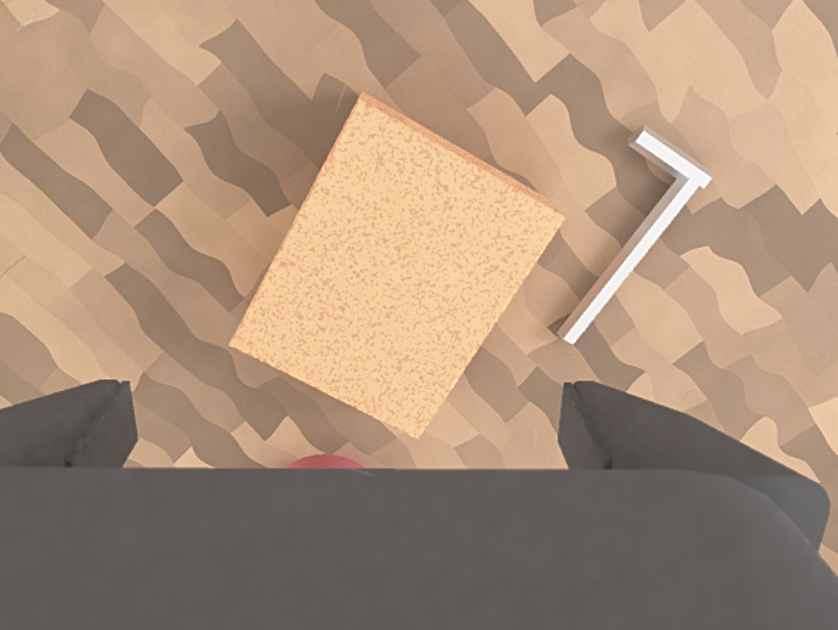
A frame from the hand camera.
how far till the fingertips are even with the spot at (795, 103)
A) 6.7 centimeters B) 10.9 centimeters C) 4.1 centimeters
B)
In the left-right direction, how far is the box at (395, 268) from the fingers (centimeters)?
Right 1.2 centimeters.
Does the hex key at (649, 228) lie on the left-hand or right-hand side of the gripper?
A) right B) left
A)
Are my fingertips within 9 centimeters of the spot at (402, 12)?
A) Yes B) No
B)
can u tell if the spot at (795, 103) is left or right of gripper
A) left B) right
B)
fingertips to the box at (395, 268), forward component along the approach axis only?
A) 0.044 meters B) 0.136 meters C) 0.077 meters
C)
